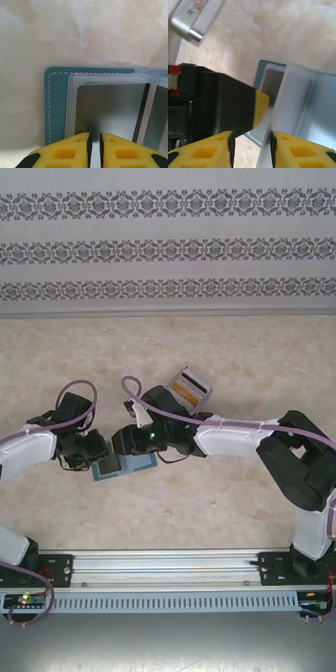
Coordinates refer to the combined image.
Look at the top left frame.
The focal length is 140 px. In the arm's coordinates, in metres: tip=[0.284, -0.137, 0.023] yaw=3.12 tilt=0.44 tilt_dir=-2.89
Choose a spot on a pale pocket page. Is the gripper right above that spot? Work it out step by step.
Pale pocket page: pixel (107, 104)
Where the gripper would land: (92, 135)
Gap right in the picture ~ 0.011 m
Gap up in the picture ~ 0.022 m
Picture right, in the arm's axes = (cos(yaw), sin(yaw)) = (cos(3.12), sin(3.12)) = (-1.000, 0.022)
Picture up, in the arm's axes = (-sin(yaw), cos(yaw)) = (-0.022, -1.000)
Move = gap right * picture right + gap up * picture up = 0.011 * (-1.000, 0.022) + 0.022 * (-0.022, -1.000) = (-0.011, -0.022) m
Goal = tip + move = (0.284, -0.137) + (-0.011, -0.022) = (0.273, -0.159) m
Length of the move = sqrt((-0.011)**2 + (-0.022)**2) = 0.025 m
Lined up (within 0.02 m)? 0.025 >= 0.02, so no
